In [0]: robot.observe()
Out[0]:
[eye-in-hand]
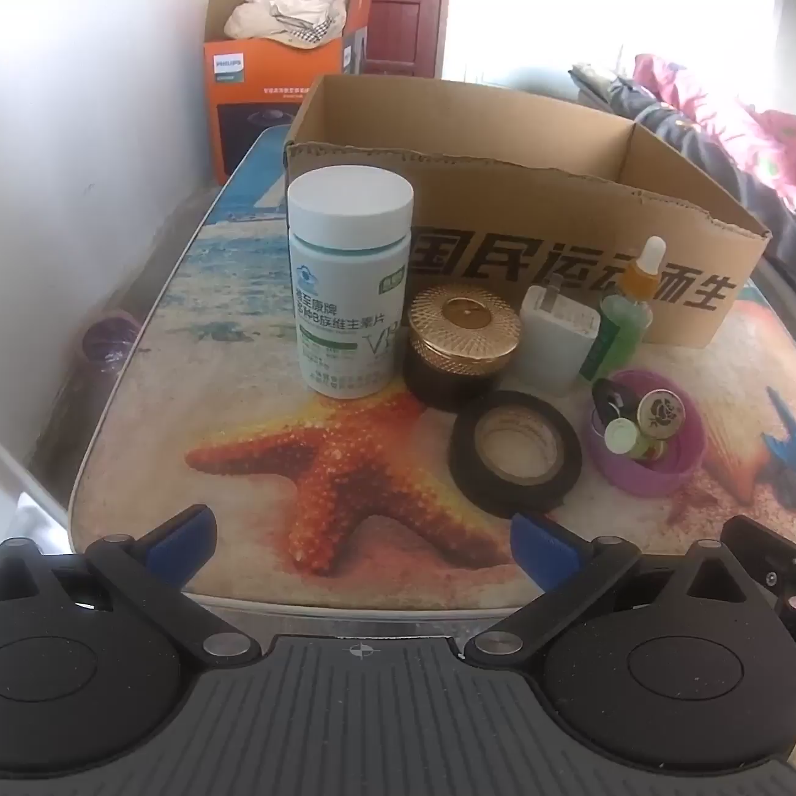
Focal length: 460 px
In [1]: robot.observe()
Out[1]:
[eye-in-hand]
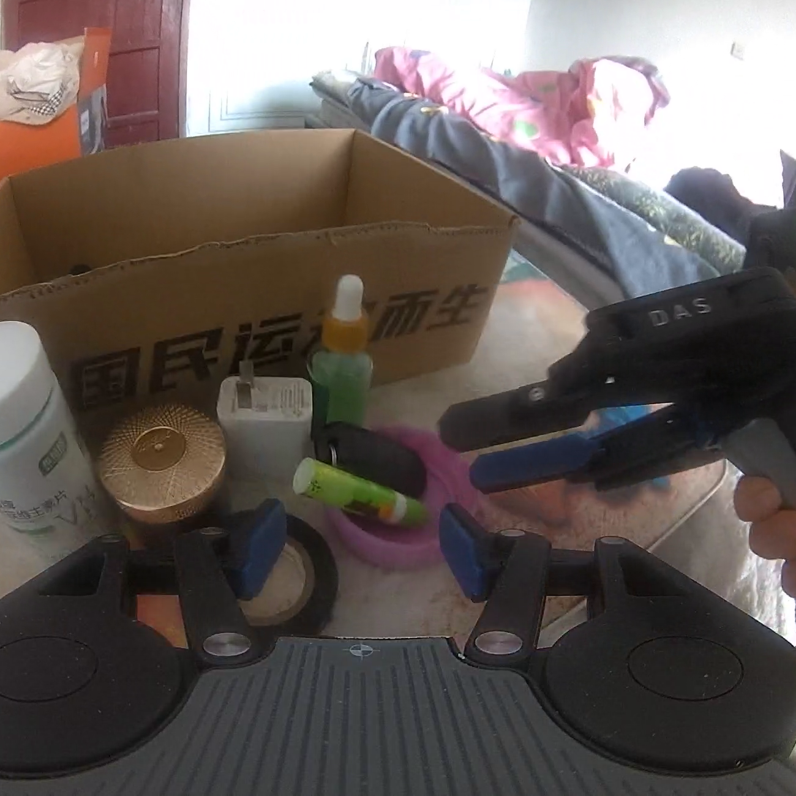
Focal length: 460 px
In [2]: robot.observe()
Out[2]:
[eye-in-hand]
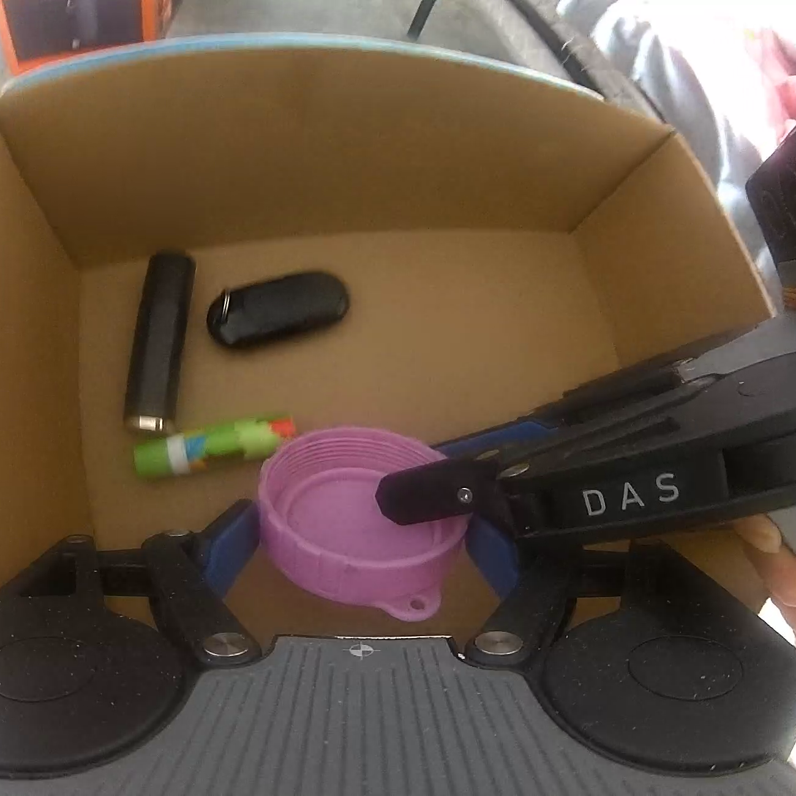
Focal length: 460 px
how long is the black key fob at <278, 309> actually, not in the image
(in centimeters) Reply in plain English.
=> Estimated 6.3 centimeters.
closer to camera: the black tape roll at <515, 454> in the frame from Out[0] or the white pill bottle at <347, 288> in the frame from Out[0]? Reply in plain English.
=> It's the white pill bottle.
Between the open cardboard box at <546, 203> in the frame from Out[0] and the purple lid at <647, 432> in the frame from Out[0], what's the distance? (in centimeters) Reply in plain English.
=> 11.9 centimeters
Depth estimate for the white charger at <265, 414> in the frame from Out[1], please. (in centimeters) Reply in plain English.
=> Its depth is about 19.3 centimeters.
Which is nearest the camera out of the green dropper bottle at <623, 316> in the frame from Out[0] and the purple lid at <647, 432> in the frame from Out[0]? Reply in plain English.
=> The purple lid is closer.
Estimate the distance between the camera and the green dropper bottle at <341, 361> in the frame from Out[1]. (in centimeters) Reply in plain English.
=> The camera is 20.4 centimeters from the green dropper bottle at <341, 361> in the frame from Out[1].
